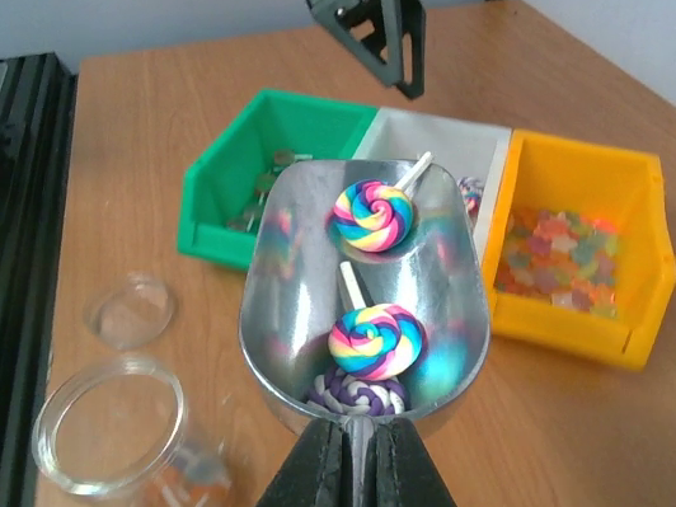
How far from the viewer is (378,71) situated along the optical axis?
0.379 meters

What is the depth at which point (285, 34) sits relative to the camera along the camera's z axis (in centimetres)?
76.5

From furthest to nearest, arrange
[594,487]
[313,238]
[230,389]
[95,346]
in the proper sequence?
1. [95,346]
2. [230,389]
3. [594,487]
4. [313,238]

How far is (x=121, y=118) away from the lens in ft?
2.017

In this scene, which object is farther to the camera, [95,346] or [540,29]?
[540,29]

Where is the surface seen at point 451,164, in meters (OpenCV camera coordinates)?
(0.107, -0.084, 0.468)

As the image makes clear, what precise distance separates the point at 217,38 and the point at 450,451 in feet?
2.392

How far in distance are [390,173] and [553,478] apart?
24.6 centimetres

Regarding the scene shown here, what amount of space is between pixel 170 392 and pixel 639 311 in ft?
1.002

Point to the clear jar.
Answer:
(108, 439)

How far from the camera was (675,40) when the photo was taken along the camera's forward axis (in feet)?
1.894

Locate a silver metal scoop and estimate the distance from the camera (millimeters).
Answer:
(292, 286), 140 millimeters

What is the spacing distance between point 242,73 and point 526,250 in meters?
0.462

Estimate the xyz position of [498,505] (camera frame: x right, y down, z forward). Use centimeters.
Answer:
(9.9, 15.4, 29.5)

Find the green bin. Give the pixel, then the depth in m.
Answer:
(203, 209), 0.422 m

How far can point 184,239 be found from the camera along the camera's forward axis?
16.22 inches

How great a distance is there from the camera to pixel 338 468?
0.076 m

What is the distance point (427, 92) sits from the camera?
25.05 inches

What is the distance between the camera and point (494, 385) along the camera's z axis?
1.148ft

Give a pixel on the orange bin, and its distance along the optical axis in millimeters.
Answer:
(572, 331), 332 millimeters
